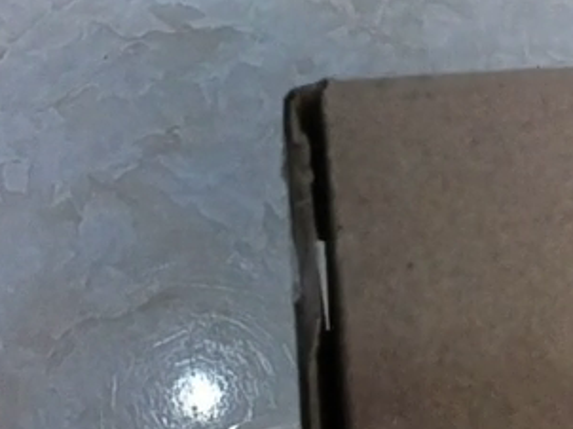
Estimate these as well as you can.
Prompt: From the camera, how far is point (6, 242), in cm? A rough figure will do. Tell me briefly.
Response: The camera is 28 centimeters from point (6, 242).

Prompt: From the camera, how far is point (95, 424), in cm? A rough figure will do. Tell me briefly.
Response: The camera is 25 centimeters from point (95, 424).

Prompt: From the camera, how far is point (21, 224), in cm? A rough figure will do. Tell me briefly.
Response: The camera is 28 centimeters from point (21, 224).

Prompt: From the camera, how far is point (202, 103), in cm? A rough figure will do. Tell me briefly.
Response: The camera is 31 centimeters from point (202, 103).

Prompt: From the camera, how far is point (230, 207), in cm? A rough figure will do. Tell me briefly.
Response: The camera is 29 centimeters from point (230, 207).

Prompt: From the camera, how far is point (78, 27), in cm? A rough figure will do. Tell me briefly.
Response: The camera is 32 centimeters from point (78, 27).

